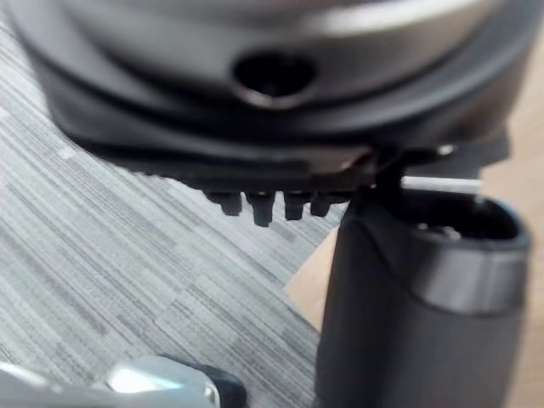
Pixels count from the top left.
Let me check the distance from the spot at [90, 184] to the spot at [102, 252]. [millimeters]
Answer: Around 188 millimeters, point to point.
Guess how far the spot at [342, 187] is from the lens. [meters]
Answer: About 0.064 meters from the camera.
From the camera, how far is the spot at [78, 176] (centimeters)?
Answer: Depth: 62.3 centimeters.
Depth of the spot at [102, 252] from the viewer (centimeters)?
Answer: Roughly 55.3 centimeters.
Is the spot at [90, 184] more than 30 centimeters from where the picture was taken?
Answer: Yep
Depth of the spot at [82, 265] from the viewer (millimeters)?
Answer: I'd say 529 millimeters.
